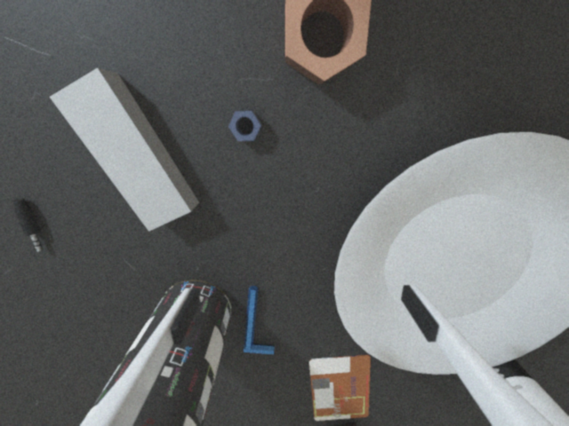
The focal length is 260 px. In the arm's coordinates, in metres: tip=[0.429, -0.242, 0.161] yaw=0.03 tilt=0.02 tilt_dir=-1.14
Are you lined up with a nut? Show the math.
Nut: at (236, 125)
Where the gripper would land: (292, 209)
Error right in the picture ≈ -0.031 m
Error up in the picture ≈ 0.056 m
Picture right, in the arm's axes = (cos(yaw), sin(yaw)) = (cos(0.03), sin(0.03)) = (1.000, 0.030)
Picture up, in the arm's axes = (-sin(yaw), cos(yaw)) = (-0.030, 1.000)
Move = error right × picture right + error up × picture up = -0.031 × (1.000, 0.030) + 0.056 × (-0.030, 1.000) = (-0.033, 0.055) m
New position = tip + move = (0.429, -0.242) + (-0.033, 0.055) = (0.396, -0.187) m
Distance to move = √((-0.033)² + 0.055²) = 0.064 m
Lined up (within 0.02 m)? 0.064 ≥ 0.02, so no
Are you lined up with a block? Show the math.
Block: at (125, 146)
Where the gripper would land: (292, 209)
Error right in the picture ≈ -0.092 m
Error up in the picture ≈ 0.046 m
Picture right, in the arm's axes = (cos(yaw), sin(yaw)) = (cos(0.03), sin(0.03)) = (1.000, 0.030)
Picture up, in the arm's axes = (-sin(yaw), cos(yaw)) = (-0.030, 1.000)
Move = error right × picture right + error up × picture up = -0.092 × (1.000, 0.030) + 0.046 × (-0.030, 1.000) = (-0.093, 0.043) m
New position = tip + move = (0.429, -0.242) + (-0.093, 0.043) = (0.336, -0.199) m
Distance to move = √((-0.093)² + 0.043²) = 0.102 m
Lined up (within 0.02 m)? 0.102 ≥ 0.02, so no
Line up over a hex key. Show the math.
Hex key: at (252, 325)
Where the gripper would land: (292, 209)
Error right in the picture ≈ -0.033 m
Error up in the picture ≈ -0.095 m
Picture right, in the arm's axes = (cos(yaw), sin(yaw)) = (cos(0.03), sin(0.03)) = (1.000, 0.030)
Picture up, in the arm's axes = (-sin(yaw), cos(yaw)) = (-0.030, 1.000)
Move = error right × picture right + error up × picture up = -0.033 × (1.000, 0.030) + (-0.095) × (-0.030, 1.000) = (-0.030, -0.096) m
New position = tip + move = (0.429, -0.242) + (-0.030, -0.096) = (0.399, -0.338) m
Distance to move = √((-0.030)² + (-0.096)²) = 0.101 m
Lined up to begin with (within 0.02 m)? 0.101 ≥ 0.02, so no
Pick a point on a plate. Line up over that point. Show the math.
Plate: at (463, 252)
Where the gripper would land: (292, 209)
Error right in the picture ≈ 0.123 m
Error up in the picture ≈ -0.034 m
Picture right, in the arm's axes = (cos(yaw), sin(yaw)) = (cos(0.03), sin(0.03)) = (1.000, 0.030)
Picture up, in the arm's axes = (-sin(yaw), cos(yaw)) = (-0.030, 1.000)
Move = error right × picture right + error up × picture up = 0.123 × (1.000, 0.030) + (-0.034) × (-0.030, 1.000) = (0.124, -0.030) m
New position = tip + move = (0.429, -0.242) + (0.124, -0.030) = (0.553, -0.272) m
Distance to move = √(0.124² + (-0.030)²) = 0.128 m
Lined up to begin with (within 0.02 m)? 0.128 ≥ 0.02, so no
